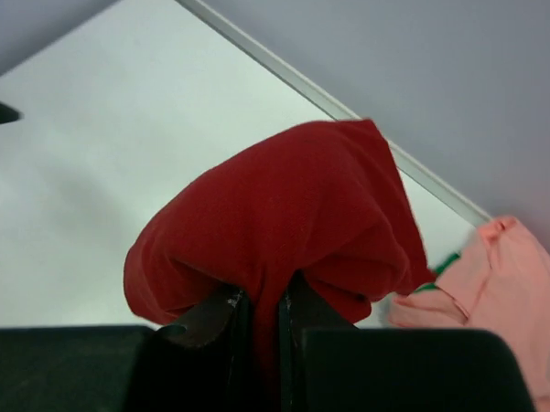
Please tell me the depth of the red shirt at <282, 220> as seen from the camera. 11.2 centimeters
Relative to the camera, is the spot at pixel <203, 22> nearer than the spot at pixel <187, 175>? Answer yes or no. no
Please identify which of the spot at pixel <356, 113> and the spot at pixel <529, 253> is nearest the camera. the spot at pixel <529, 253>
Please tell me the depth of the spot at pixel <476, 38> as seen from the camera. 39.2 centimeters
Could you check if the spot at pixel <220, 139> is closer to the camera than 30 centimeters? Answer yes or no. no
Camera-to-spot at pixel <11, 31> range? 71.4 centimeters
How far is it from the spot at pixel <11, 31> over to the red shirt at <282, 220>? 86.2 centimeters
